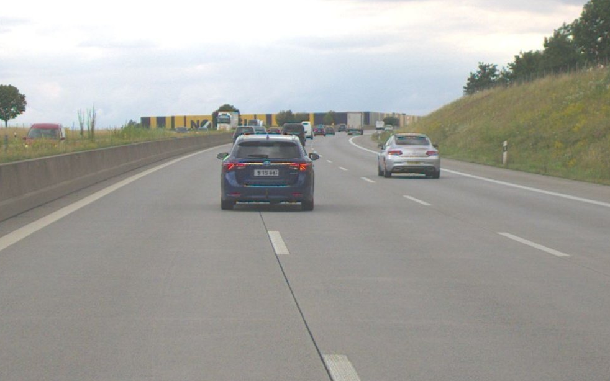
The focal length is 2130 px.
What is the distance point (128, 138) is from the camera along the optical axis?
69.4m

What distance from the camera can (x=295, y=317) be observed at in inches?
685

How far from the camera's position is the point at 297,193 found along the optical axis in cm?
3815

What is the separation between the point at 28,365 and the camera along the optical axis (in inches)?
544

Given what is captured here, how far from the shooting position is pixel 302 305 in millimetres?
18571
